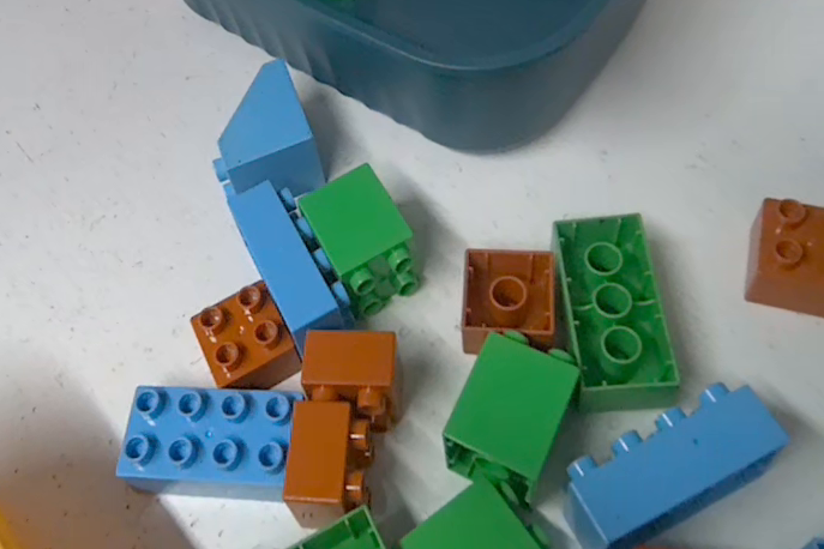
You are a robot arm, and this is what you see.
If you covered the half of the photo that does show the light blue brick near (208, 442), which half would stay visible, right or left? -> Right
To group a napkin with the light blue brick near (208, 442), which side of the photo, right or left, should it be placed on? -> Left
